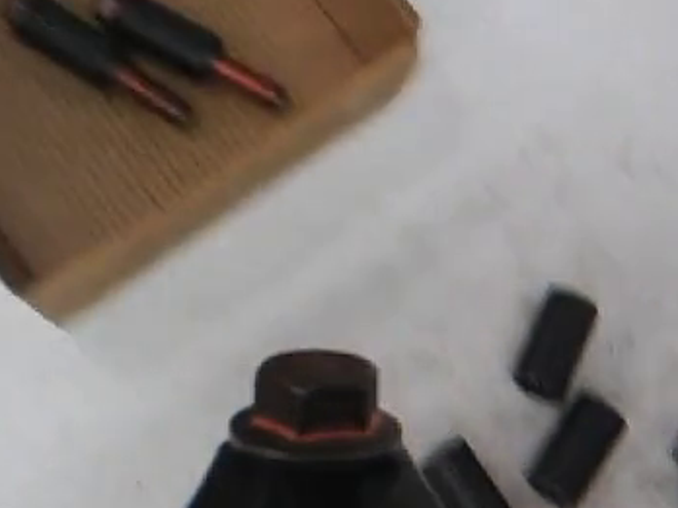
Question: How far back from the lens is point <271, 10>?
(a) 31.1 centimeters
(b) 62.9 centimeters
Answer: (a) 31.1 centimeters

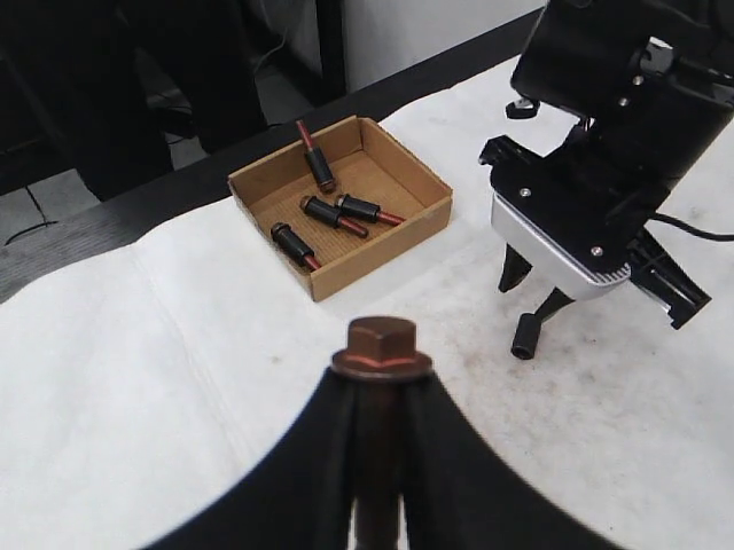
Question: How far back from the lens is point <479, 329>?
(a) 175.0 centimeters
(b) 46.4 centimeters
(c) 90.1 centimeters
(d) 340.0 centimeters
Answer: (b) 46.4 centimeters

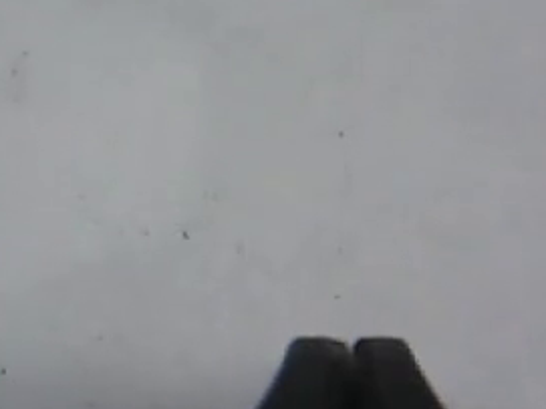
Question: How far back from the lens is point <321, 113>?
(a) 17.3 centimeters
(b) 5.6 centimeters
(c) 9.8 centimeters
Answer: (a) 17.3 centimeters

